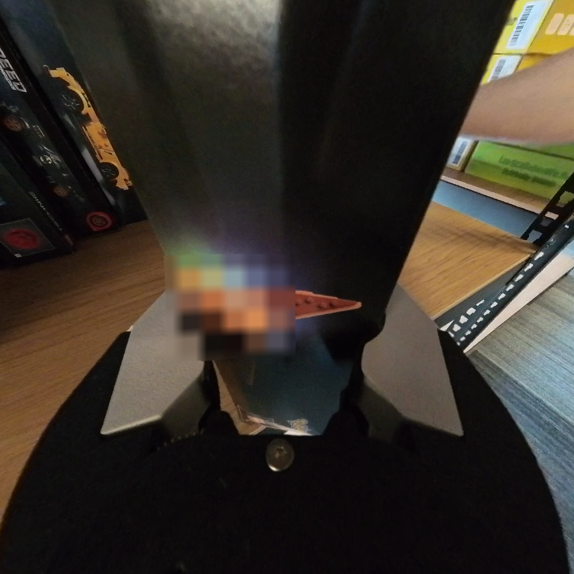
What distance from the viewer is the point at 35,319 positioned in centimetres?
27.6

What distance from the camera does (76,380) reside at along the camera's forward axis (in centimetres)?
22.6

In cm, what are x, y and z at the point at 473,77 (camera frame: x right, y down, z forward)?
(2.9, -3.3, 3.7)

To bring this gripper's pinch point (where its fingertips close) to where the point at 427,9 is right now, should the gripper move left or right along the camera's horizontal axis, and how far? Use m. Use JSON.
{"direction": "right", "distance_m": 0.020}

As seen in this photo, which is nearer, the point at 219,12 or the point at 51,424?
the point at 219,12

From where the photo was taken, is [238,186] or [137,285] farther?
[137,285]

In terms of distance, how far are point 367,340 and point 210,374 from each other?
5.2 cm

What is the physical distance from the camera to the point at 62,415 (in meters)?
0.061

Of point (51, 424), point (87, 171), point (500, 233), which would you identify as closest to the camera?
point (51, 424)

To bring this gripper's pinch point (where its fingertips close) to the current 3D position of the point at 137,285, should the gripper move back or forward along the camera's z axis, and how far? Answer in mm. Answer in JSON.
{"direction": "forward", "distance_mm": 162}

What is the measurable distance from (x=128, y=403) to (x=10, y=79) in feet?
1.334

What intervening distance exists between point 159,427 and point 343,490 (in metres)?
0.045

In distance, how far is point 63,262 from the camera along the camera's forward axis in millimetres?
349

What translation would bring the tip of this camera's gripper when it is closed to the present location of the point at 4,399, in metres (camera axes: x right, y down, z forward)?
(-0.249, 0.114, 0.060)

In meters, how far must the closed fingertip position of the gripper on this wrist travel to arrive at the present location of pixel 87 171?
0.375

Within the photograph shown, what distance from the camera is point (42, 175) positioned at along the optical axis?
1.041 feet

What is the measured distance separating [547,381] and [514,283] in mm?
693

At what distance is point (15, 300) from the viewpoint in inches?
11.65

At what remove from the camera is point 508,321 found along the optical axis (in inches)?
43.47

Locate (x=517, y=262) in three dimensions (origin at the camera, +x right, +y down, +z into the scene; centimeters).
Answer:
(33.6, -3.5, 35.1)

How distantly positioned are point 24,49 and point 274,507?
461 mm

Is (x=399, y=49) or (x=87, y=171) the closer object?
(x=399, y=49)

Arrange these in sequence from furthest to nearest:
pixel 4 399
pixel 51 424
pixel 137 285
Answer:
pixel 137 285 > pixel 4 399 > pixel 51 424

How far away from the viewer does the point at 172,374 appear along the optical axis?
2.81 inches

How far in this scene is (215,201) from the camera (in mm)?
55

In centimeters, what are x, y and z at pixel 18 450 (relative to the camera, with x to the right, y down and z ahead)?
(-20.8, 12.6, 18.6)

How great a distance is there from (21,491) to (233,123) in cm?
8.4
